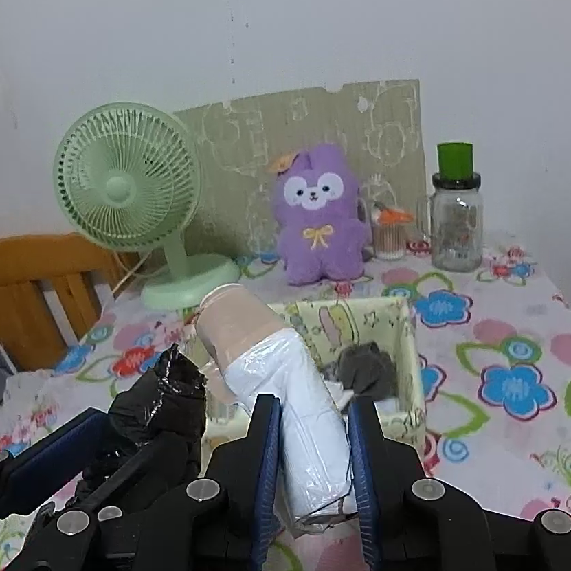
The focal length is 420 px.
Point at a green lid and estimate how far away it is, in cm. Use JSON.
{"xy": [455, 154], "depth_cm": 53.2}
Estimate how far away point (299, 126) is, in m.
0.659
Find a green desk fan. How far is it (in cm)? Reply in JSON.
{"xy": [128, 176], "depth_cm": 48.6}
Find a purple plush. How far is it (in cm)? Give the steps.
Position in the image: (322, 232)
Endpoints: (275, 217), (358, 209)
Span in pixels = √((358 − 275)² + (217 − 209)²) = 83 px
Physical span ≈ 12.7 cm
Depth = focal length × physical span ÷ span in pixels = 420 × 12.7 ÷ 83 = 64.3 cm
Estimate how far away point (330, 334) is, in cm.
39.3
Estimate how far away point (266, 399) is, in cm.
11.6
